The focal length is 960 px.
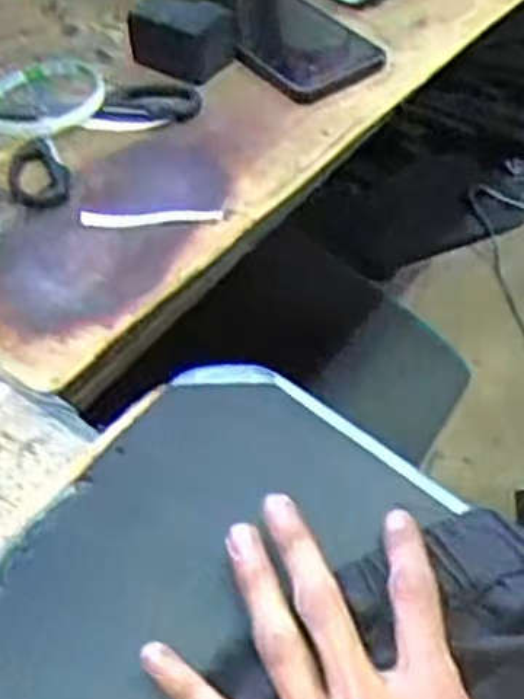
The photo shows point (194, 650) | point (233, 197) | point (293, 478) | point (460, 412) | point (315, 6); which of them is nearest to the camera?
point (194, 650)

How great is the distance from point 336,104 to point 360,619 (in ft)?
1.247

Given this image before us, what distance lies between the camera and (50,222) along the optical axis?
1.956 feet

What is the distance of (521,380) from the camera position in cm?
144.2

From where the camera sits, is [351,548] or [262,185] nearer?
[351,548]

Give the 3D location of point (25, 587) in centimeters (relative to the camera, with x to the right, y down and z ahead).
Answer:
(-10.3, 10.4, 42.5)

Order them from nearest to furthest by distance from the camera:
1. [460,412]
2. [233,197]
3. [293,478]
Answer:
[293,478] < [233,197] < [460,412]

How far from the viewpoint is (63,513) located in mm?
444

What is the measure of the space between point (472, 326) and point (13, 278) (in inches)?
40.87

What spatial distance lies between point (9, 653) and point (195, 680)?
87 millimetres

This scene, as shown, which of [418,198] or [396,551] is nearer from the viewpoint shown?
[396,551]

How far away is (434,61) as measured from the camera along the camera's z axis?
2.237ft

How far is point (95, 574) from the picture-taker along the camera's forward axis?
0.428 meters

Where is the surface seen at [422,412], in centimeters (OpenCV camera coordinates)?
(25.2, 9.9, 149.2)

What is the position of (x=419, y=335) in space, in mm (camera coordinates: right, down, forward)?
(237, -21, 1431)

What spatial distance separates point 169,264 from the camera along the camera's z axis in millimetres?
567

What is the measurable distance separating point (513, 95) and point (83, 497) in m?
1.462

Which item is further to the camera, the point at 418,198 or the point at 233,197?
the point at 418,198

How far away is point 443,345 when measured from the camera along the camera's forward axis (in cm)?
143.2

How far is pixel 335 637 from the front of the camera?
1.230ft

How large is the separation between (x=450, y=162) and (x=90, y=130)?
1109 mm

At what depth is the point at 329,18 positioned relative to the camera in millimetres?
722

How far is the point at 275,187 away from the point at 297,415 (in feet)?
0.620
